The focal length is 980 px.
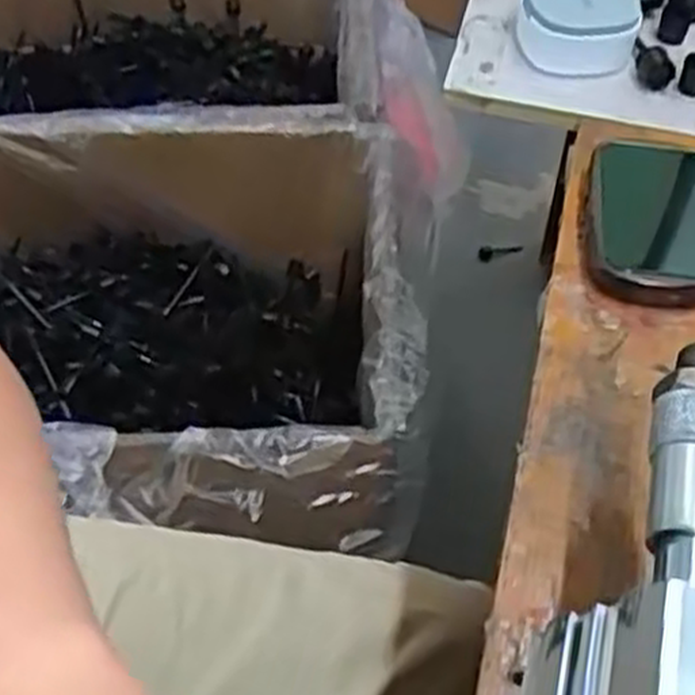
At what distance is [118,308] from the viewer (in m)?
0.841

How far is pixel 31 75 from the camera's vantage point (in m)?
1.056

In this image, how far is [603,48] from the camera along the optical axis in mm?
439

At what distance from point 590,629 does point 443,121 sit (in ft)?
2.982

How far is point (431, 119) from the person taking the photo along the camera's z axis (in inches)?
42.64

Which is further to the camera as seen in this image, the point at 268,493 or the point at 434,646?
the point at 268,493

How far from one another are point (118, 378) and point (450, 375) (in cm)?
76.1

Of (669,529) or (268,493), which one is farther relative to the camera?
(268,493)

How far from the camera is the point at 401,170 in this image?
0.865 meters

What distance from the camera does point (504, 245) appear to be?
1.329 meters

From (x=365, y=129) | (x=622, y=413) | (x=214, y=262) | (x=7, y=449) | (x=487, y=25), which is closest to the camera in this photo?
(x=7, y=449)

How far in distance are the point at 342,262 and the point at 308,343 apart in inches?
3.33

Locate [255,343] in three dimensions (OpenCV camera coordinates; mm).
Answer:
(-84, -4, 892)

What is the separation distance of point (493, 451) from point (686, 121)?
3.647ft

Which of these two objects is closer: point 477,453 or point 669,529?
point 669,529

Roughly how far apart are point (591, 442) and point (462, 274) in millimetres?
1016

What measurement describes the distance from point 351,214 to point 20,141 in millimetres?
288

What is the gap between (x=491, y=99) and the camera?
44.5cm

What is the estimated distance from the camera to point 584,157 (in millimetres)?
411

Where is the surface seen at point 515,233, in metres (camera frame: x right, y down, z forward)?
(0.233, -0.158, 1.344)

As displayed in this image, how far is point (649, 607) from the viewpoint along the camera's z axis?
0.206 m

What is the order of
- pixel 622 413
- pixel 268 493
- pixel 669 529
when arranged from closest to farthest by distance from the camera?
pixel 669 529 → pixel 622 413 → pixel 268 493

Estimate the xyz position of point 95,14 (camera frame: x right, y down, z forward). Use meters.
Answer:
(-0.284, -0.376, 1.091)
